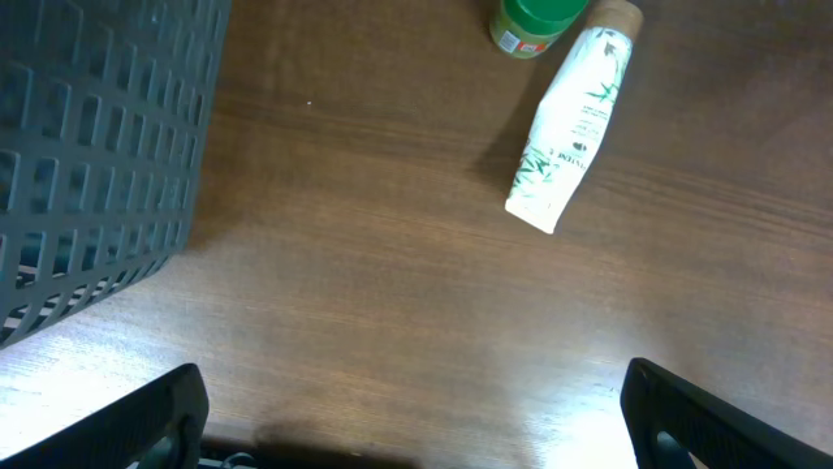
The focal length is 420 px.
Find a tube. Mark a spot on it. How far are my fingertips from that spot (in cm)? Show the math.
Where the fingertips would meet: at (414, 385), depth ≈ 9.5 cm
Tube: at (574, 112), depth ≈ 38.8 cm
Forward = object depth − fingertip depth = 38.8 − 9.5 = 29.3 cm
Right of the fingertips ≈ 14.5 cm
Down from the fingertips ≈ -14.7 cm
Total distance = √(forward² + right² + down²) = √(29.3² + 14.5² + (-14.7)²) = 35.8 cm
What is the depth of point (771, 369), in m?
0.443
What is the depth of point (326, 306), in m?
0.420
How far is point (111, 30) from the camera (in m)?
0.228
